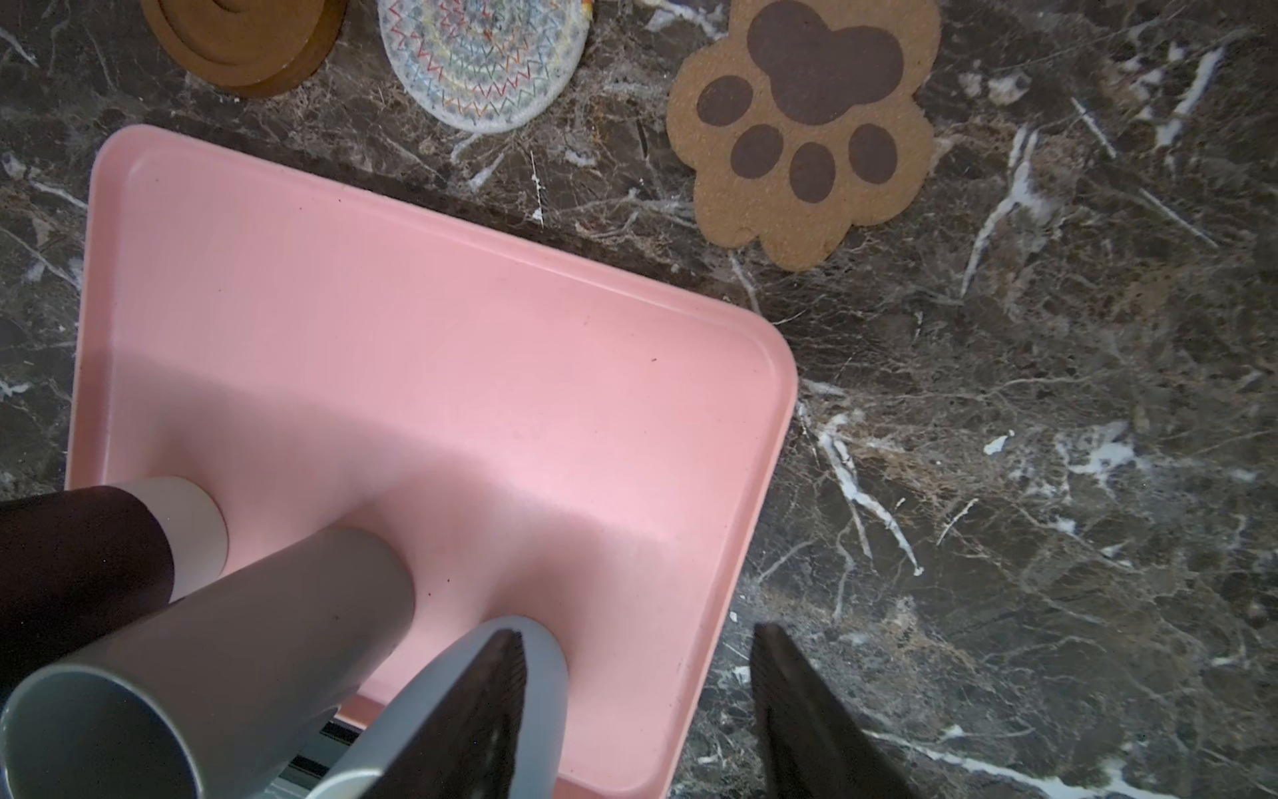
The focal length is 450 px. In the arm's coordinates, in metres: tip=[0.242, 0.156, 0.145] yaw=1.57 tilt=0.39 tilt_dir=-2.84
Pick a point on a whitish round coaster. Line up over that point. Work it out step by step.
Whitish round coaster: at (481, 56)
Going straight down, the gripper lands at: (672, 479)
Offset right in the picture ≈ -0.093 m
Offset up in the picture ≈ 0.190 m
Picture right, in the arm's axes = (cos(yaw), sin(yaw)) = (cos(1.57), sin(1.57)) = (0.001, 1.000)
Picture up, in the arm's axes = (-sin(yaw), cos(yaw)) = (-1.000, 0.001)
Move = offset right × picture right + offset up × picture up = -0.093 × (0.001, 1.000) + 0.190 × (-1.000, 0.001) = (-0.190, -0.093) m
Target = tip + move = (0.242, 0.156) + (-0.190, -0.093) = (0.052, 0.063) m
Distance to move = √((-0.190)² + (-0.093)²) = 0.212 m
Already lined up (within 0.02 m)? 0.212 ≥ 0.02, so no
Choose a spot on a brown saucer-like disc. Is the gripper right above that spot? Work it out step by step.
Brown saucer-like disc: at (255, 45)
Going straight down, the gripper lands at: (672, 479)
Offset right in the picture ≈ -0.210 m
Offset up in the picture ≈ 0.201 m
Picture right, in the arm's axes = (cos(yaw), sin(yaw)) = (cos(1.57), sin(1.57)) = (0.001, 1.000)
Picture up, in the arm's axes = (-sin(yaw), cos(yaw)) = (-1.000, 0.001)
Move = offset right × picture right + offset up × picture up = -0.210 × (0.001, 1.000) + 0.201 × (-1.000, 0.001) = (-0.201, -0.210) m
Target = tip + move = (0.242, 0.156) + (-0.201, -0.210) = (0.041, -0.054) m
Distance to move = √((-0.201)² + (-0.210)²) = 0.291 m
Lined up (within 0.02 m)? 0.291 ≥ 0.02, so no
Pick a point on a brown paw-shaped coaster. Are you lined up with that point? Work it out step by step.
Brown paw-shaped coaster: at (801, 131)
Going straight down, the gripper lands at: (672, 479)
Offset right in the picture ≈ 0.056 m
Offset up in the picture ≈ 0.152 m
Picture right, in the arm's axes = (cos(yaw), sin(yaw)) = (cos(1.57), sin(1.57)) = (0.001, 1.000)
Picture up, in the arm's axes = (-sin(yaw), cos(yaw)) = (-1.000, 0.001)
Move = offset right × picture right + offset up × picture up = 0.056 × (0.001, 1.000) + 0.152 × (-1.000, 0.001) = (-0.152, 0.056) m
Target = tip + move = (0.242, 0.156) + (-0.152, 0.056) = (0.090, 0.212) m
Distance to move = √((-0.152)² + 0.056²) = 0.162 m
Lined up (within 0.02 m)? 0.162 ≥ 0.02, so no
